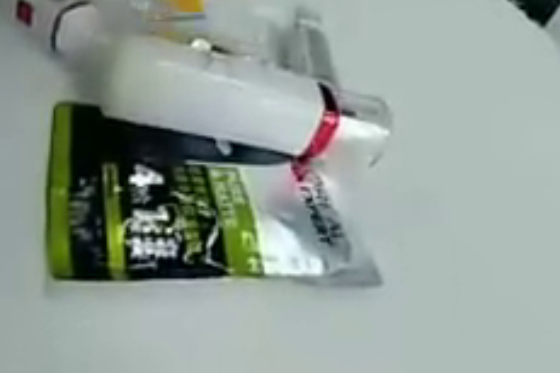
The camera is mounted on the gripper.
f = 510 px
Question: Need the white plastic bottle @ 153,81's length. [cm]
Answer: roughly 17.1 cm

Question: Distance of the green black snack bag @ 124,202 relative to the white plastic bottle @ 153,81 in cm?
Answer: roughly 6.6 cm

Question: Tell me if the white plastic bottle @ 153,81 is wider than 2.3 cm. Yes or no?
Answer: yes

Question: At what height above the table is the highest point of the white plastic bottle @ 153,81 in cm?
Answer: roughly 3.9 cm

